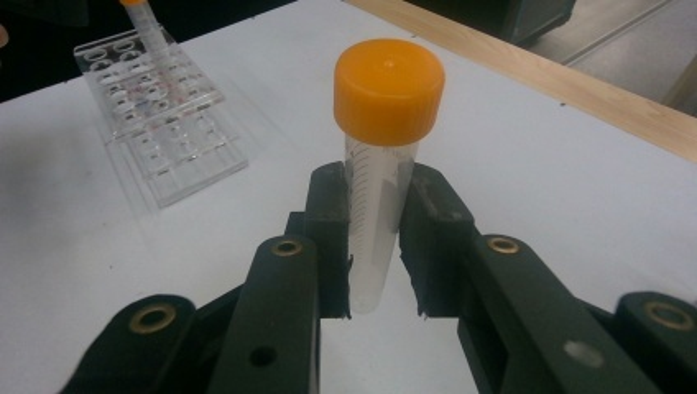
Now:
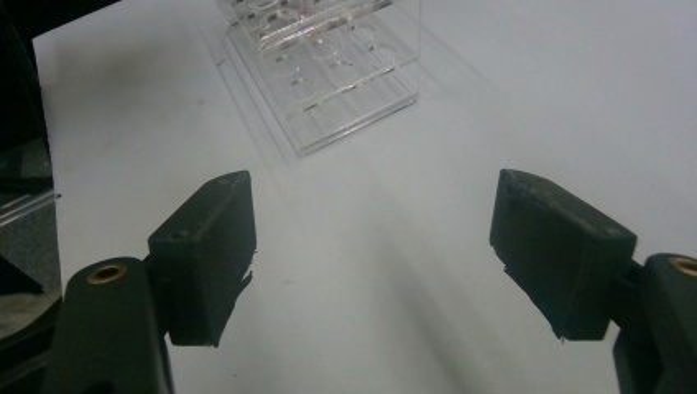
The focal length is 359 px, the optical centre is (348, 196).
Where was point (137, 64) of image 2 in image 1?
[36, 146]
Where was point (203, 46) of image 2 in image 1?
[95, 131]
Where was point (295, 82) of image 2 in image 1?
[153, 156]
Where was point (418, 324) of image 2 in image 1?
hidden
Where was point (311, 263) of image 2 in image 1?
[158, 278]
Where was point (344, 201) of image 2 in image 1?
[188, 235]
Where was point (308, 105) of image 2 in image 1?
[161, 171]
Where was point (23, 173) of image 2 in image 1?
out of view
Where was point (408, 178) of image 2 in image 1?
[234, 216]
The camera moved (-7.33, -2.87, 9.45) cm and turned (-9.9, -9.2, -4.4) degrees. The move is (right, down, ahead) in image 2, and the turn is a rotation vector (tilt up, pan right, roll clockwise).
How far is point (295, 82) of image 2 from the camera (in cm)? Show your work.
Same point in image 1: (153, 156)
Lens distortion: small
With the camera's turn undone = (153, 156) rotated by (9.9, 9.2, 4.4) degrees = (222, 84)
Disparity in x = 222 - 295 = -73 px
Pixels from centre = 222 - 348 = -126 px
Depth = (focal length × move right - pixels from centre × move ahead) / disparity = (359 × (-7.33) - (-126) × 9.45) / (-73) = (-2631.47 - (-1190.7)) / (-73) = -1440.77 / (-73) = 19.7 cm
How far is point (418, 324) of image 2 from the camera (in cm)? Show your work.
Same point in image 1: hidden, so can't triangulate
Estimated depth ≈ 15.1 cm
